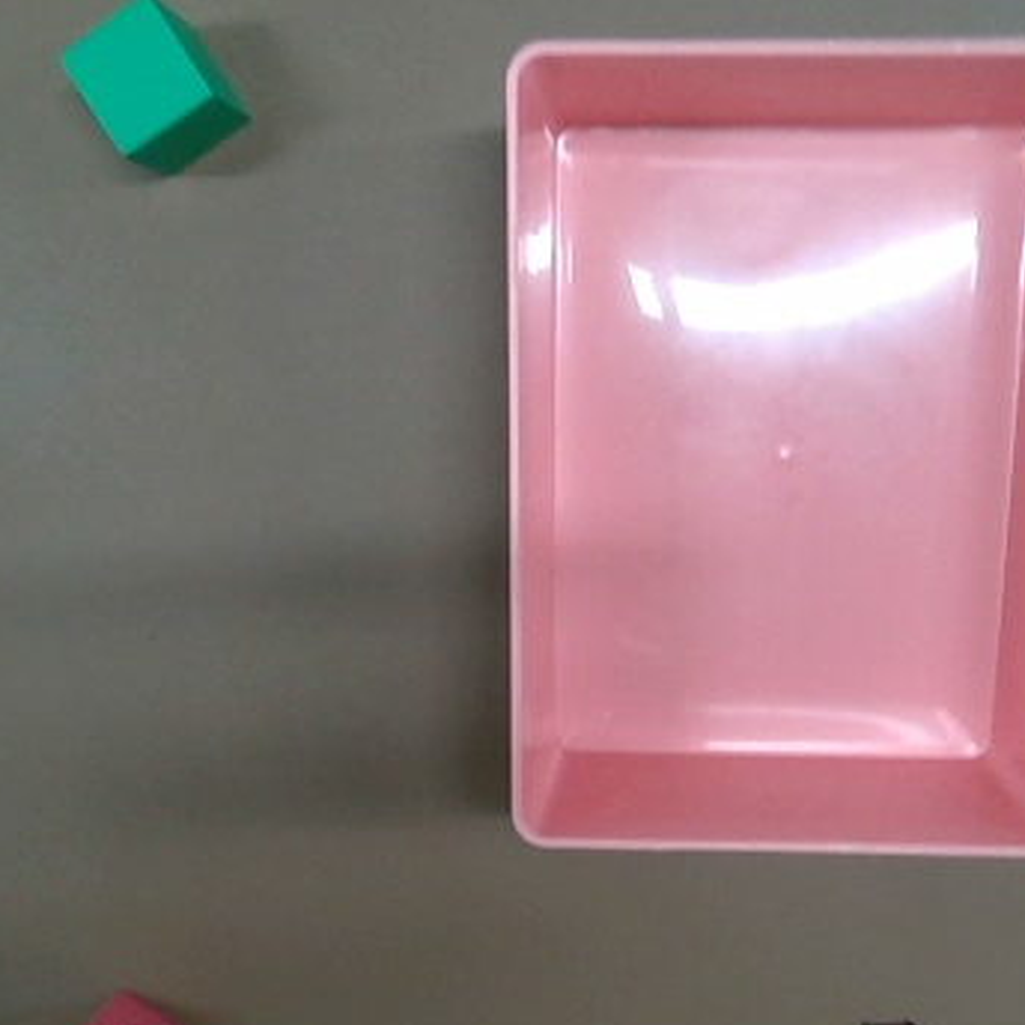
With an aperture of 10 centimetres, is the gripper too narrow for the green foam cube @ (144, 67)? Return a boolean.

False

Keeping the shallow pink plastic tray @ (823, 275) where it is, which way must the green foam cube @ (144, 67) be moved to reach it, right or left?

Right

To bring the shallow pink plastic tray @ (823, 275) over to the green foam cube @ (144, 67), does the robot need to move it down or up in the image?

Up

